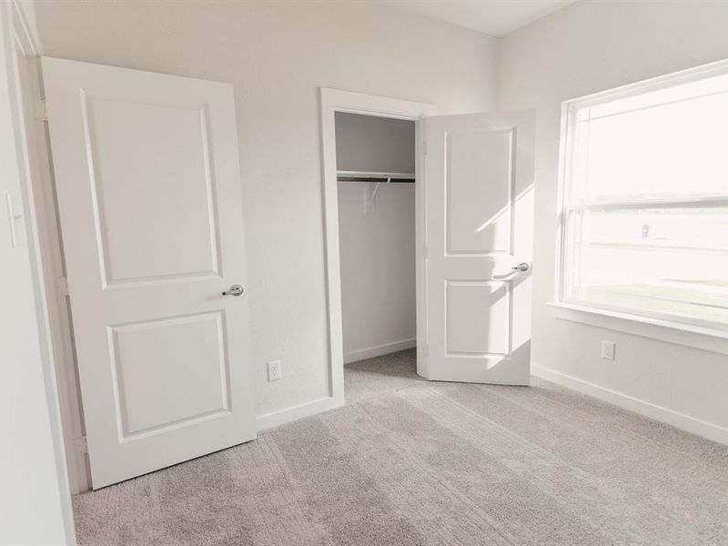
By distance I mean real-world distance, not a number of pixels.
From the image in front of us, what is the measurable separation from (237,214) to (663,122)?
264 centimetres

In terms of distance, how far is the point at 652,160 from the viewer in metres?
2.59

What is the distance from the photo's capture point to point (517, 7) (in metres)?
2.96

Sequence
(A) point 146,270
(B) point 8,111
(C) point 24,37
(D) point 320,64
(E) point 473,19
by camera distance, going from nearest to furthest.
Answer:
(B) point 8,111 < (C) point 24,37 < (A) point 146,270 < (D) point 320,64 < (E) point 473,19

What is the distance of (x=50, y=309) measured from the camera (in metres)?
1.95

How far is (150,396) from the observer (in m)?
2.19

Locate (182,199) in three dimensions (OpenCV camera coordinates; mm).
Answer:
(-945, -382, 2195)

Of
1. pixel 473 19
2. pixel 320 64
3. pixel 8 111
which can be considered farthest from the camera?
pixel 473 19

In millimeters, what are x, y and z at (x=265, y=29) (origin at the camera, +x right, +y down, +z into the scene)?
(-573, -1419, 2441)

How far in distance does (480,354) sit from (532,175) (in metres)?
1.40

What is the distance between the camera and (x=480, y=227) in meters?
3.09

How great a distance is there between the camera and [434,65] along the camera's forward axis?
10.3ft

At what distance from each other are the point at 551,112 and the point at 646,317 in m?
1.62

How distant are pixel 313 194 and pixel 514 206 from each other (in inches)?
58.0

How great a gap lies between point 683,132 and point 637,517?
7.00 ft

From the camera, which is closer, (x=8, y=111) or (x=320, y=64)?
(x=8, y=111)

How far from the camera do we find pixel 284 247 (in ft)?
8.63

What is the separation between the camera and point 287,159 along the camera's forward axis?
8.48 ft

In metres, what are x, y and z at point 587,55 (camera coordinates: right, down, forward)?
(1.54, -1.50, 2.82)

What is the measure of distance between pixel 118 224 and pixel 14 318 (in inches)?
42.3

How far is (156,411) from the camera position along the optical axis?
222 centimetres

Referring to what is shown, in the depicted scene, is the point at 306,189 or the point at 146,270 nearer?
the point at 146,270

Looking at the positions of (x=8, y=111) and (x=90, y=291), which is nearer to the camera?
(x=8, y=111)
